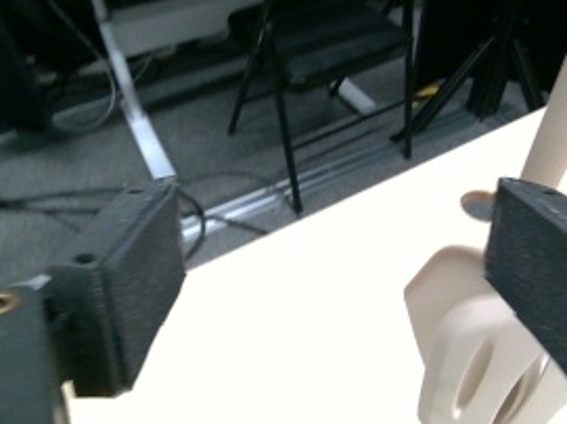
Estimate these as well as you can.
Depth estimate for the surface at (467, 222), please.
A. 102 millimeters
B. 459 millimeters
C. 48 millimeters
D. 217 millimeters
B
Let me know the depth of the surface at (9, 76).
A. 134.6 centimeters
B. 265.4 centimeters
A
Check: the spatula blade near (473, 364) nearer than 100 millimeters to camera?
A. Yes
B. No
B
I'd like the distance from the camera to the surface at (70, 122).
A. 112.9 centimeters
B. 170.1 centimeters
B
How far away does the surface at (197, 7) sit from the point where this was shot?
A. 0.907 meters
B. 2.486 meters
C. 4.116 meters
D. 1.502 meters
D
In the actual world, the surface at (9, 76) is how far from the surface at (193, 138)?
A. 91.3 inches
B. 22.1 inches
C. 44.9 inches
B
